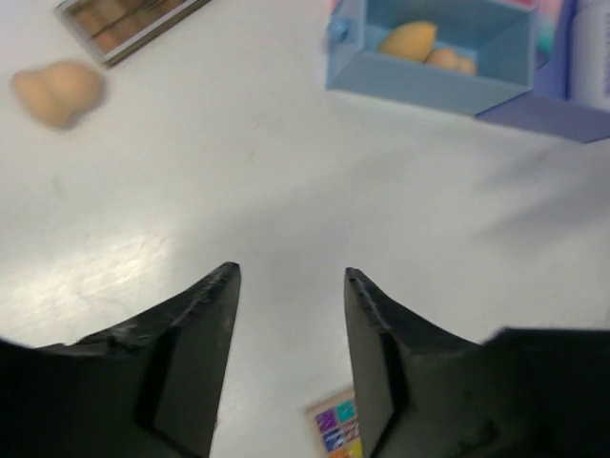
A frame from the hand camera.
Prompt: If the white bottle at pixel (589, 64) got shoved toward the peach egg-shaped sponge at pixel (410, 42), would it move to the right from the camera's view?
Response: no

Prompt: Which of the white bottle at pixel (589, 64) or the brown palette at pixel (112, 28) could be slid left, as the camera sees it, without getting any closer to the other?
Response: the brown palette

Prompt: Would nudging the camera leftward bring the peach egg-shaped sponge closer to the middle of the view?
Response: no

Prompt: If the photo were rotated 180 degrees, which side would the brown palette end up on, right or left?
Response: right

